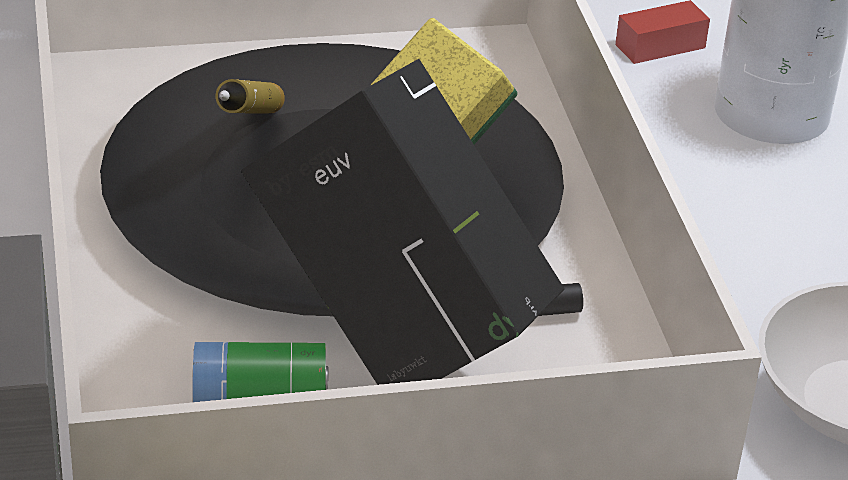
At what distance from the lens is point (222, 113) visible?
1104mm

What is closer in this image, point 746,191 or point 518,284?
point 518,284

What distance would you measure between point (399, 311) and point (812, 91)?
337 millimetres

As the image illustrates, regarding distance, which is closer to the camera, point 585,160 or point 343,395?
point 343,395

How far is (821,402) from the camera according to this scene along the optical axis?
37.40 inches

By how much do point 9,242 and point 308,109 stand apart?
366mm

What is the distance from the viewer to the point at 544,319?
990mm

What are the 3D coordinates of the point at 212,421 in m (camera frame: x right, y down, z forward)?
(-0.088, 0.076, 0.826)

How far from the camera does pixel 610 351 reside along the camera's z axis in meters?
0.973

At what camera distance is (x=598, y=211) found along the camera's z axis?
3.489 ft

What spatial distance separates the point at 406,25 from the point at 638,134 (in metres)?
0.241

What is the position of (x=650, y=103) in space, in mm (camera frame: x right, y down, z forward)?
(132, -80, 1154)

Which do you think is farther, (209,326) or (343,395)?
(209,326)

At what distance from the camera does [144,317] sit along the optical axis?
97.6cm

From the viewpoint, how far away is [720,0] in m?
1.250

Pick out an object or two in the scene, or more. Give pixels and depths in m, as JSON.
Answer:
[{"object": "block", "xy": [662, 31], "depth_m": 1.181}, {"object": "battery", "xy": [256, 369], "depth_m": 0.905}]

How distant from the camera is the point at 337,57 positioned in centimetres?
114.6

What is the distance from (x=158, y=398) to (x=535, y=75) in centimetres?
34.8
